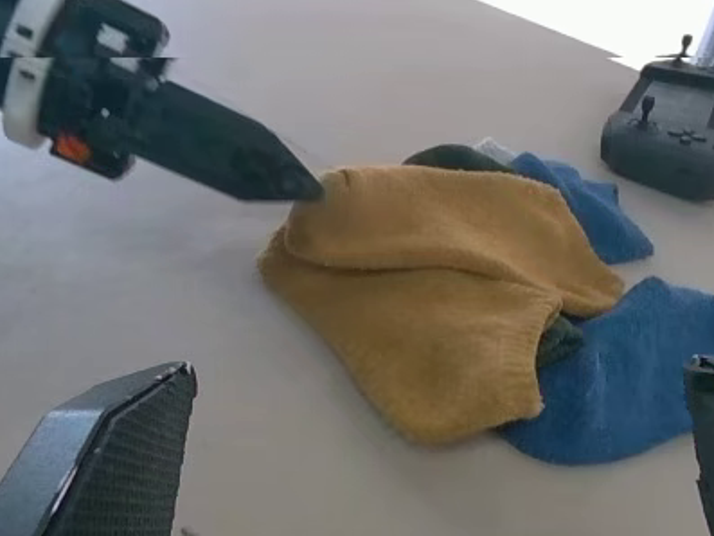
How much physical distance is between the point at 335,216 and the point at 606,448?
152 mm

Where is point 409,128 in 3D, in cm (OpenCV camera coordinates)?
(3.7, -9.9, 51.2)

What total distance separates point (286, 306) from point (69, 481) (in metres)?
0.27

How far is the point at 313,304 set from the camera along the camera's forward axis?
1.065ft

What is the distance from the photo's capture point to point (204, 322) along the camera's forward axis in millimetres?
317

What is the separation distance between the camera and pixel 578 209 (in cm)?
41.1

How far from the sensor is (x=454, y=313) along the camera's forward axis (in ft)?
0.98

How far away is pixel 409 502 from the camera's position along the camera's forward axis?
25.0cm

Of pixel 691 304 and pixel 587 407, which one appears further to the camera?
pixel 691 304

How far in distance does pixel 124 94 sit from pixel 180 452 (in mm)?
232

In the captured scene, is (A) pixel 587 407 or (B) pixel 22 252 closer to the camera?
(A) pixel 587 407

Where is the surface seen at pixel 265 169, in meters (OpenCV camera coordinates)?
(-0.040, -0.042, 0.310)

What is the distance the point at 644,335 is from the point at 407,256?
0.372ft

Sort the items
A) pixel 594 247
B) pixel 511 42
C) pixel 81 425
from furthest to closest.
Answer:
1. pixel 511 42
2. pixel 594 247
3. pixel 81 425

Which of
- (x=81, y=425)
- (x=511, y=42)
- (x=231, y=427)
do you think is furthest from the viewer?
(x=511, y=42)

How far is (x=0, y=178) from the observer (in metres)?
0.39

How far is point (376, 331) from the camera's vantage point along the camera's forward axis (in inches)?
11.88

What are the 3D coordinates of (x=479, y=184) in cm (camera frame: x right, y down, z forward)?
(6.3, -4.3, 36.7)

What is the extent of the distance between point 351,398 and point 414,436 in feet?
0.13

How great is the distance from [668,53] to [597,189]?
50.8cm

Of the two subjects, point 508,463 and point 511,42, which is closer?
point 508,463

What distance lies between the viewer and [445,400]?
0.26 metres

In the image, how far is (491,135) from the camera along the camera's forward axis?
523 millimetres
